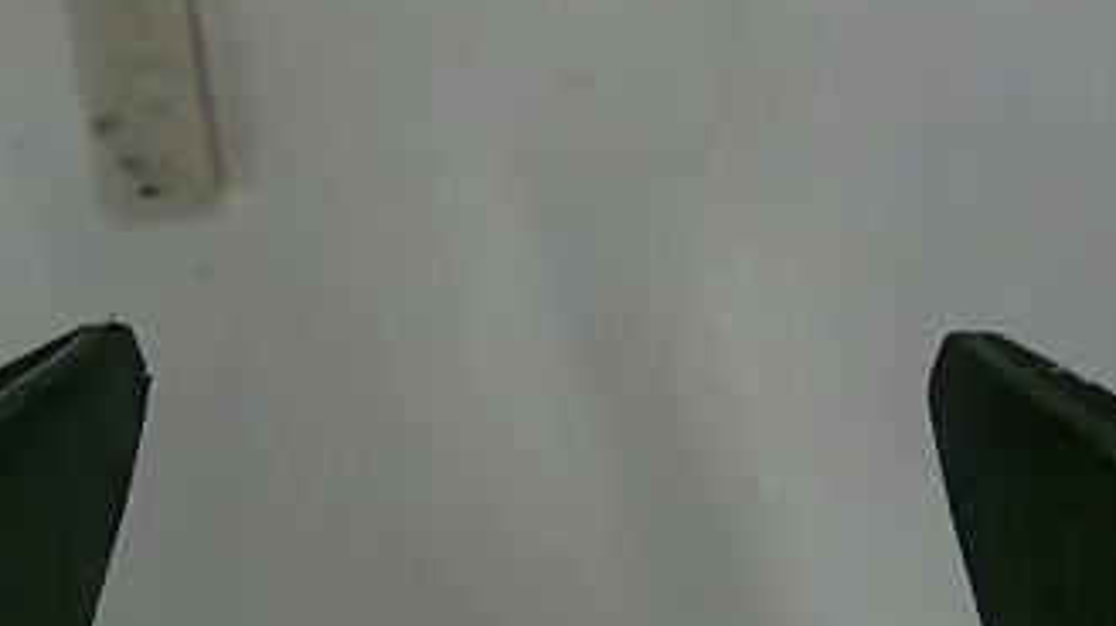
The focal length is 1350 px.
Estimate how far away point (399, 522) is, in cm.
25.5
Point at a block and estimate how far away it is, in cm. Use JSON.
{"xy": [144, 45], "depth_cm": 22.6}
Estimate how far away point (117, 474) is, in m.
0.145
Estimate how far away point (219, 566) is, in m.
0.256
